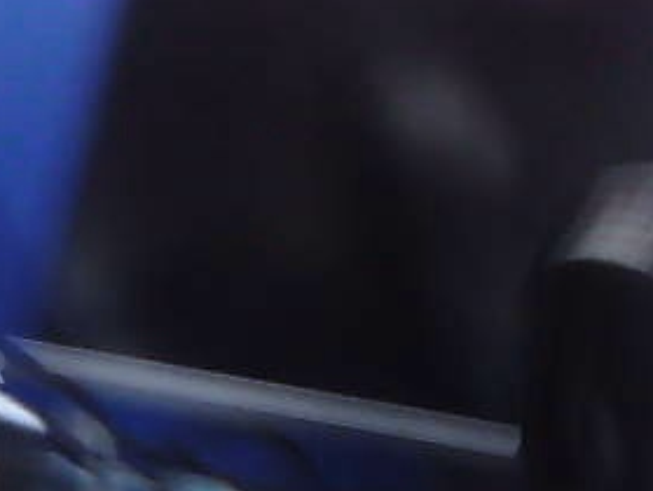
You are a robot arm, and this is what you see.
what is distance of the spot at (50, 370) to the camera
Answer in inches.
18.9 inches.
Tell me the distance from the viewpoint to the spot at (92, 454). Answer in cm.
Roughly 56.1 centimetres from the viewpoint.
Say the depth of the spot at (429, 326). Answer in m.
Looks like 0.524 metres.
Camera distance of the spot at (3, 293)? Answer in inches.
Depth: 23.3 inches.
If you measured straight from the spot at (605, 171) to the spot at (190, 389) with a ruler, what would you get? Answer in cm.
They're about 22.1 centimetres apart.
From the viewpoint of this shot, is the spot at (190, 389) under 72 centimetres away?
Yes
